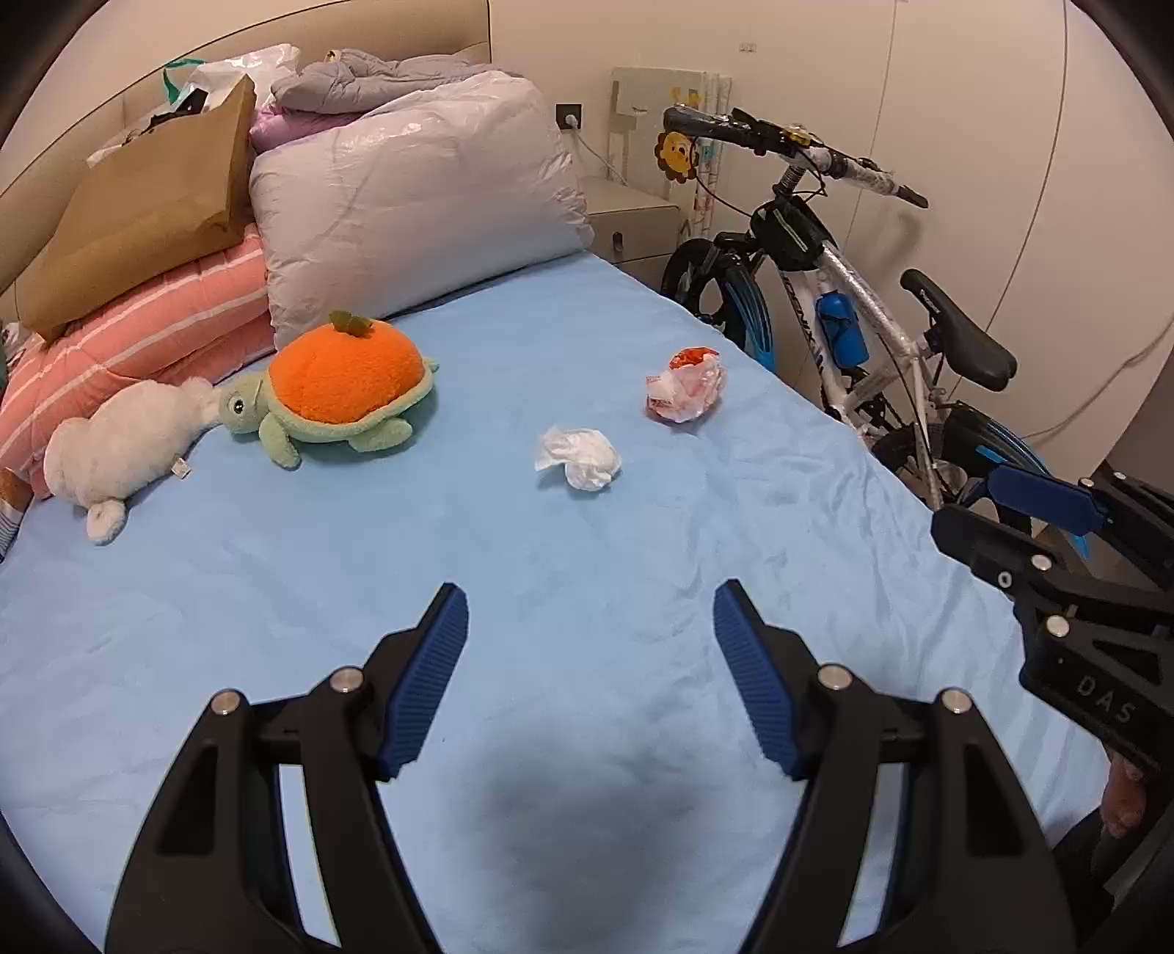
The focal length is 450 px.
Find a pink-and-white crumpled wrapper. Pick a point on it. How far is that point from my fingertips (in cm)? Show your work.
Where the fingertips would meet: pixel (588, 593), depth ~ 13.1 cm
Pink-and-white crumpled wrapper: pixel (687, 386), depth ~ 41.7 cm
Forward = object depth - fingertip depth = 41.7 - 13.1 = 28.6 cm
Right of the fingertips ~ 9.3 cm
Down from the fingertips ~ -12.0 cm
Straight-line distance = sqrt(forward**2 + right**2 + down**2) = sqrt(28.6**2 + 9.3**2 + (-12.0)**2) = 32.4 cm
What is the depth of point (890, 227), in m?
0.710
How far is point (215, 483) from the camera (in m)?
0.362
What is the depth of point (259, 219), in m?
0.391
